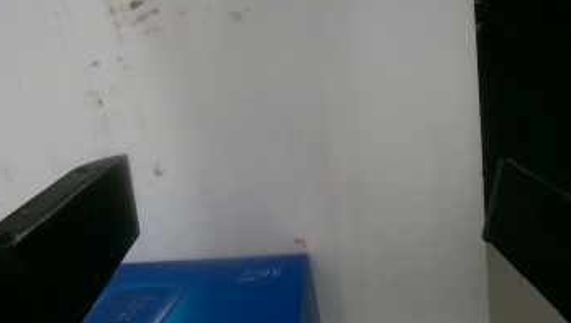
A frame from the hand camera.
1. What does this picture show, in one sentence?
It shows a white, smudged surface seen between two black gripper jaws, with part of a blue box at the bottom.
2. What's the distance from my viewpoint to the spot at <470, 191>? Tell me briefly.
The range from the camera to the spot at <470, 191> is 27.5 cm.
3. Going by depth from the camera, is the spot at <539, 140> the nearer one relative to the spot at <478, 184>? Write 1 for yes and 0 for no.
0
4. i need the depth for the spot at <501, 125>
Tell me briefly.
The z-distance from the camera to the spot at <501, 125> is 36.2 cm.
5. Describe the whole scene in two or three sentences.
A white surface with some dark smudges and specks fills most of the view, with a small reddish mark on it. Part of a blue box with upside-down pale lettering shows at the bottom. Black gripper jaws come in from the left and right edges, and there is a dark area at the right.
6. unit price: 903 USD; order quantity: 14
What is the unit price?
The unit price is 903 USD.
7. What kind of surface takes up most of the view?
A white, smudged flat surface
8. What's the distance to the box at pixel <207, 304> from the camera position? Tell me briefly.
From where the picture was taken, the box at pixel <207, 304> is about 25.4 cm away.
